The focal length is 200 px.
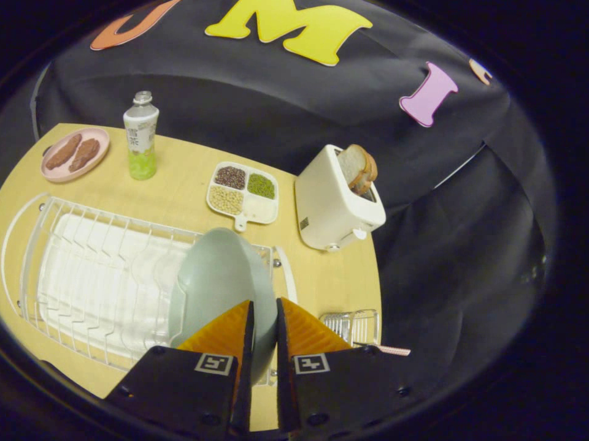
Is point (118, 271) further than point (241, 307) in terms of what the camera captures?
Yes

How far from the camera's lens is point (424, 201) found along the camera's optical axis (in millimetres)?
781

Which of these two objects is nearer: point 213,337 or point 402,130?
point 213,337

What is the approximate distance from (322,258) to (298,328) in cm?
39.0

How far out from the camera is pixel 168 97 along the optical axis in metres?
0.355

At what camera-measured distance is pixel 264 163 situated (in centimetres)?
63.9

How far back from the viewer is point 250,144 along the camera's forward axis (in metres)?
0.566

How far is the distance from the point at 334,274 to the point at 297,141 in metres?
0.456

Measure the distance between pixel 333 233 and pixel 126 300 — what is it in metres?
0.414

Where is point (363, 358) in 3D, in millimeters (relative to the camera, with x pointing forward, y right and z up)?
(61, 33, -68)

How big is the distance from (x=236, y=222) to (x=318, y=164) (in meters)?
0.254

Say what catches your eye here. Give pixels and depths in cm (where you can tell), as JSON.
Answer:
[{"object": "light wooden desk", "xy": [175, 177], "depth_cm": 39.0}, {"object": "small wire basket", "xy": [353, 326]}, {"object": "thin pale handle", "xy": [393, 350]}, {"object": "white wire dish rack", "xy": [96, 282]}, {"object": "white toaster", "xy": [335, 205], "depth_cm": 37.5}]

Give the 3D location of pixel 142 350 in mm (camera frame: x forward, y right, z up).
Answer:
(155, -212, -223)

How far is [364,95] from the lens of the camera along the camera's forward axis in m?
0.428

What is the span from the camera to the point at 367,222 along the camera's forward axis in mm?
384

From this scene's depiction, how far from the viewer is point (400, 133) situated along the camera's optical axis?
547 millimetres

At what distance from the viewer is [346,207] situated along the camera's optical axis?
1.187 ft

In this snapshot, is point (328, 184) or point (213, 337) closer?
point (213, 337)
